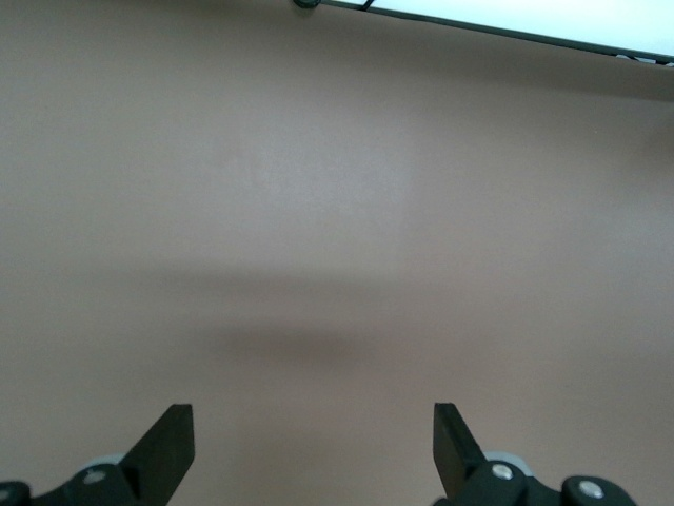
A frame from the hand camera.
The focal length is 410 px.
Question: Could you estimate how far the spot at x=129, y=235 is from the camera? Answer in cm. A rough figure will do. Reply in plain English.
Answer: The distance between the lens and the spot at x=129, y=235 is 50 cm.

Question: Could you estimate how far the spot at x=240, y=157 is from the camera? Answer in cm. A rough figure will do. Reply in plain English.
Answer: The distance between the lens and the spot at x=240, y=157 is 50 cm.

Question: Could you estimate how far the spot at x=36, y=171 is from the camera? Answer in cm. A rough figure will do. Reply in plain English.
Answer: The distance between the lens and the spot at x=36, y=171 is 48 cm.

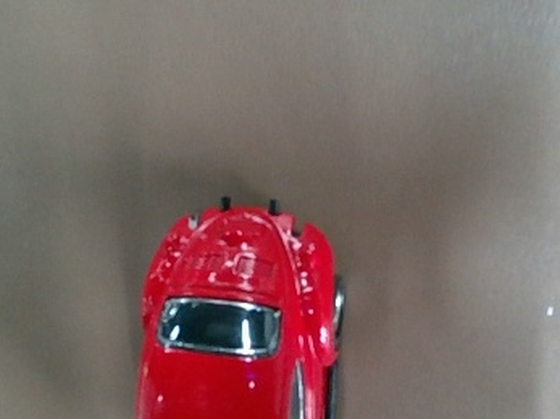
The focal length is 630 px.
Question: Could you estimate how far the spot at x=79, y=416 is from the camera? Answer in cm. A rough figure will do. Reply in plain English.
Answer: The distance between the lens and the spot at x=79, y=416 is 17 cm.

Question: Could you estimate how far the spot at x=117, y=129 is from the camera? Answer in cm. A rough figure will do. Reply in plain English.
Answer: The distance between the lens and the spot at x=117, y=129 is 15 cm.

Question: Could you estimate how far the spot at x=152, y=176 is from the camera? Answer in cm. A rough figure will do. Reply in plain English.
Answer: The distance between the lens and the spot at x=152, y=176 is 15 cm.

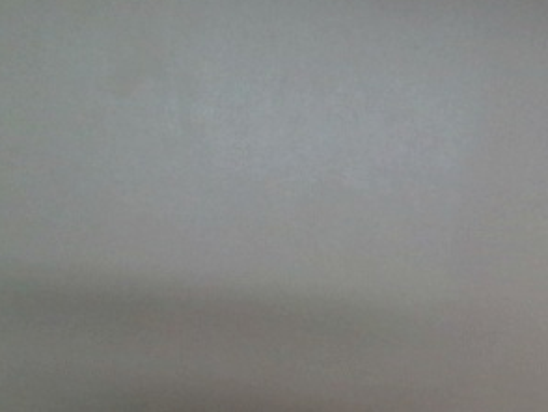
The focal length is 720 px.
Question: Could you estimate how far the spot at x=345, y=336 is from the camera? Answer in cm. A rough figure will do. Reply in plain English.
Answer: The distance between the lens and the spot at x=345, y=336 is 50 cm.

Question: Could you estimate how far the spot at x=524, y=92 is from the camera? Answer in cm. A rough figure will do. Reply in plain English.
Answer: The distance between the lens and the spot at x=524, y=92 is 50 cm.

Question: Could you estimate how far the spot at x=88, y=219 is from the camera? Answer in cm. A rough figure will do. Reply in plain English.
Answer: The distance between the lens and the spot at x=88, y=219 is 50 cm.

